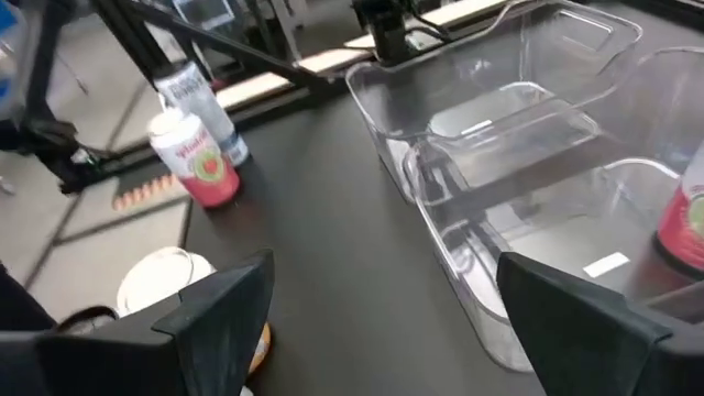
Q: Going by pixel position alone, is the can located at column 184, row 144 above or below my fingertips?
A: The can located at column 184, row 144 appears above the fingertips in the frame.
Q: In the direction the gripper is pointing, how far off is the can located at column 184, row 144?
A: Approximately 33.2 cm.
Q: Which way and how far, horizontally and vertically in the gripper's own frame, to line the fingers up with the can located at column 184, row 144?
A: You'd move 21.7 cm to the left and 3.4 cm down.
